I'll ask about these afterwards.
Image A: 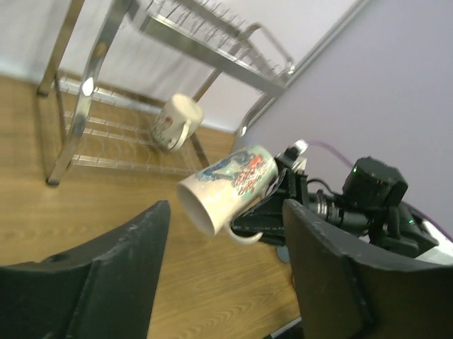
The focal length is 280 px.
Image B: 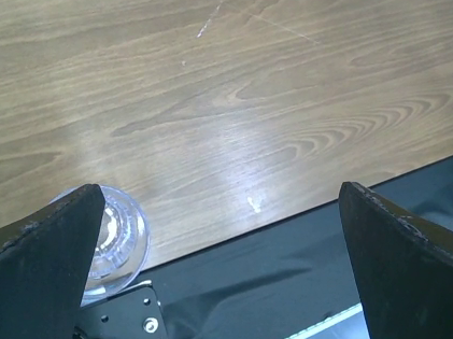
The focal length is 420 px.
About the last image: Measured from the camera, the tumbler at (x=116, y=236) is 40.3 centimetres away.
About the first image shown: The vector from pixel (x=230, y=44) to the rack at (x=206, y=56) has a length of 36.7 centimetres.
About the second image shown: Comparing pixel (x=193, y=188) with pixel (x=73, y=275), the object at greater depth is pixel (x=193, y=188).
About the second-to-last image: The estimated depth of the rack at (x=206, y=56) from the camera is 44.5 centimetres.
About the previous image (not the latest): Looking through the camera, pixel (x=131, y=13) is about 37.7 centimetres away.
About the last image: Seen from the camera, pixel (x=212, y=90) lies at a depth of 43.9 centimetres.
